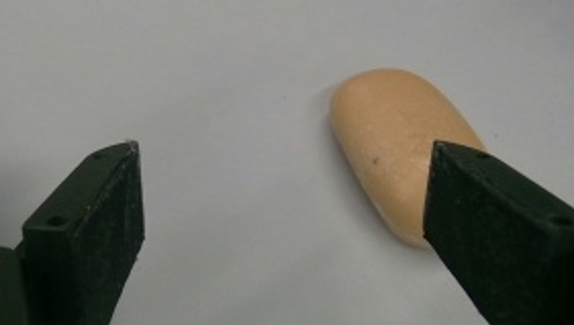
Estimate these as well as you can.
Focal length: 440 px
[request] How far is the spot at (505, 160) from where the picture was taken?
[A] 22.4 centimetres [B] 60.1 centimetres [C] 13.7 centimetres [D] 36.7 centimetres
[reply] A
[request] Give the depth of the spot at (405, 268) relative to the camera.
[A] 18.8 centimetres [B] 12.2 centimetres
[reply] A
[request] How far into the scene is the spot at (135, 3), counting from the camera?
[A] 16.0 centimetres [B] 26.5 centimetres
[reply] B
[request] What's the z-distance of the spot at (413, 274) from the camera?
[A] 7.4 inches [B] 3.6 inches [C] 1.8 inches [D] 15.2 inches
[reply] A
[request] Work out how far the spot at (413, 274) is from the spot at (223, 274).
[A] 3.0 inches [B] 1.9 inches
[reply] A
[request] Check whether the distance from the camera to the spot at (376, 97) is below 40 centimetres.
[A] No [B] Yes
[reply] B
